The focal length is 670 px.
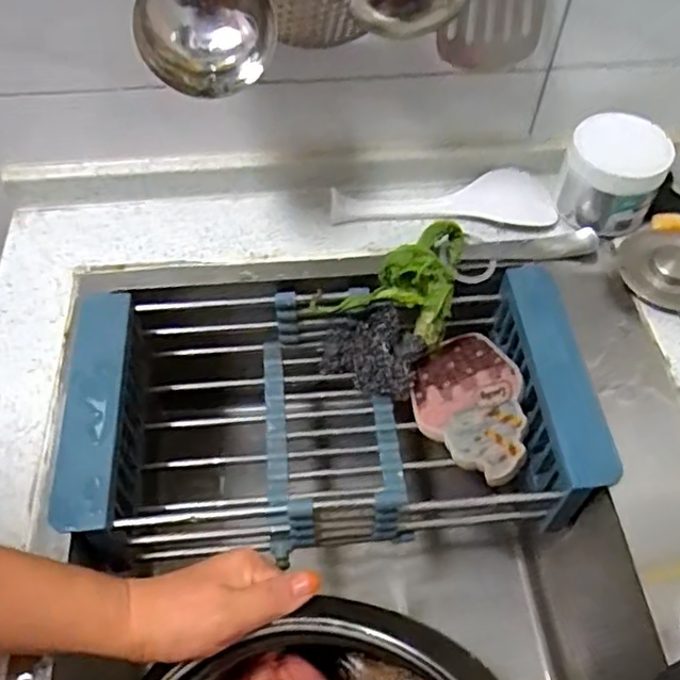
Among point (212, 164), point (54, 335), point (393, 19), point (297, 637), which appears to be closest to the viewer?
point (297, 637)

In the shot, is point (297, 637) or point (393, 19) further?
point (393, 19)

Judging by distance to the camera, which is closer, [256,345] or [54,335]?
[54,335]

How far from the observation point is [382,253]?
563 millimetres

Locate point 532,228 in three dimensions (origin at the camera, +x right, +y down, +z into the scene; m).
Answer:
(0.165, -0.096, 0.578)

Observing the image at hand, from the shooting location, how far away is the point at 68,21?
0.45 meters

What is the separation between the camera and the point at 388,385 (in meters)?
0.56

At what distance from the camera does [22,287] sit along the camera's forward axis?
1.772 feet

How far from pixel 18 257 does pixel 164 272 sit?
0.405ft

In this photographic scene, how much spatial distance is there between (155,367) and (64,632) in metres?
0.29

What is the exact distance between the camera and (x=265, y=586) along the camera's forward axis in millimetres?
386

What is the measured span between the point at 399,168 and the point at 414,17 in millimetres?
165

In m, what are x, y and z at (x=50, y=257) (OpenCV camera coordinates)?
(-0.240, -0.069, 0.558)

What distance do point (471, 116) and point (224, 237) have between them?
0.24m

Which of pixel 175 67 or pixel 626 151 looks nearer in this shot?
pixel 175 67

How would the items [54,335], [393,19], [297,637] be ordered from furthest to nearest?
[54,335]
[393,19]
[297,637]

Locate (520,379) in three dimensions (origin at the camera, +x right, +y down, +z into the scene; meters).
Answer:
(0.143, 0.032, 0.534)

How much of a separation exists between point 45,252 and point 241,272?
0.17 metres

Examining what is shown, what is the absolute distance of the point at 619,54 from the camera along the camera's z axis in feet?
1.79

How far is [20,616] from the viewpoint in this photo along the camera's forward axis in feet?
1.13

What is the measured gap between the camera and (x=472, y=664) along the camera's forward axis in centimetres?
36.3

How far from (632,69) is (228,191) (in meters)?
0.36

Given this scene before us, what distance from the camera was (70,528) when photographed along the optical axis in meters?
0.43
